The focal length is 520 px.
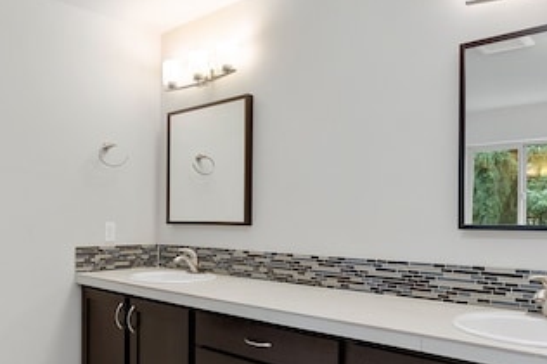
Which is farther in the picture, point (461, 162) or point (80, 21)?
point (80, 21)

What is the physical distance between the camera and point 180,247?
10.7 feet

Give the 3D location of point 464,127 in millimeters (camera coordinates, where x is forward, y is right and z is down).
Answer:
(2112, 747, -207)

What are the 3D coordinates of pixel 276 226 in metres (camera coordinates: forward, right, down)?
(2.75, 0.01, 0.24)

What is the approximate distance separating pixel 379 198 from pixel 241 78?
3.69 feet

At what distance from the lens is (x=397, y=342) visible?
158 centimetres

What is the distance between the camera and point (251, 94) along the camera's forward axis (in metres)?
2.91

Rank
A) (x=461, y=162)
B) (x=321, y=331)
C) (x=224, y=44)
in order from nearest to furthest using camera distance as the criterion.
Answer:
1. (x=321, y=331)
2. (x=461, y=162)
3. (x=224, y=44)

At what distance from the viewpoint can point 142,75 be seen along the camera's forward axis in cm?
334

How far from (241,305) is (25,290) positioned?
4.61 feet

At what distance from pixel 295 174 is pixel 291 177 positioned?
0.03m

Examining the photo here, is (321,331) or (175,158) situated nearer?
(321,331)

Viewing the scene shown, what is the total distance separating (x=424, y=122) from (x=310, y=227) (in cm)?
75

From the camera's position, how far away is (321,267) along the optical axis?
2.53m

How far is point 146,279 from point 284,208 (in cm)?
85

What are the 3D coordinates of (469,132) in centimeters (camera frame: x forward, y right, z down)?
(210, 76, -19)

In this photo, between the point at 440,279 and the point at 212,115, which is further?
the point at 212,115

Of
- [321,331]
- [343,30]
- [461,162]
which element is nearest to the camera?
[321,331]

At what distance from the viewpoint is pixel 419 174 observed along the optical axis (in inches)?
88.0

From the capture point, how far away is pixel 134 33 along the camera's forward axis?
3301 mm

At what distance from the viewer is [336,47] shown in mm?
2561

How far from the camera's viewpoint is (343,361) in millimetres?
1712

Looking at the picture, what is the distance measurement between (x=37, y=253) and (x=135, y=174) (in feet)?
2.62
